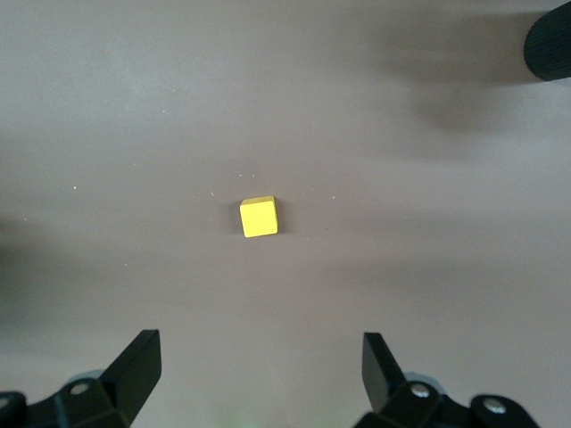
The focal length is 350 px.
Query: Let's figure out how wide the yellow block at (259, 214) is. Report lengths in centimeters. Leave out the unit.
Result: 5.0
